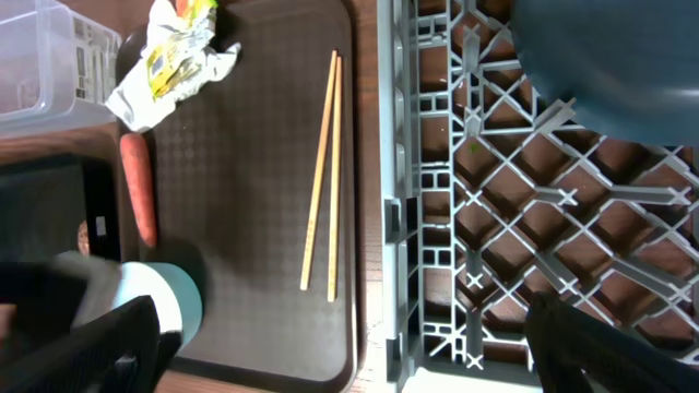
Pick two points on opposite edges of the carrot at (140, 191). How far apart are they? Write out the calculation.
True span ≈ 13.4 cm
Edges: (131, 133), (150, 246)
Apparent span = √((150 − 131)² + (246 − 133)²) = 115 px
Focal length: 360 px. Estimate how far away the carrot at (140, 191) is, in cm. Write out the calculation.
Distance = focal length × true span ÷ apparent span = 360 × 13.4 ÷ 115 = 41.9 cm
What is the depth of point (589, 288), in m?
0.27
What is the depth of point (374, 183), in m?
0.34
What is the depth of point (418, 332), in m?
0.31
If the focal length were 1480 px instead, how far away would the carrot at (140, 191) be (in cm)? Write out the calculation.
Distance = focal length × true span ÷ apparent span = 1480 × 13.4 ÷ 115 = 172.5 cm
